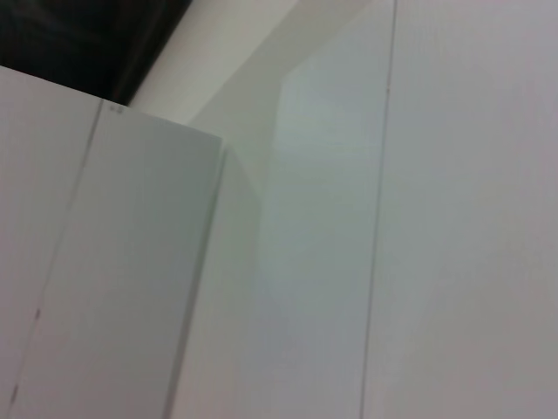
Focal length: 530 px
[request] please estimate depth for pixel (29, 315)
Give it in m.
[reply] 1.021 m
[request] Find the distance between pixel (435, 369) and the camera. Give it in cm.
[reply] 51.5 cm
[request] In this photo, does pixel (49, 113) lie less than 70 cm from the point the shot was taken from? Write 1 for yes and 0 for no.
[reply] 0
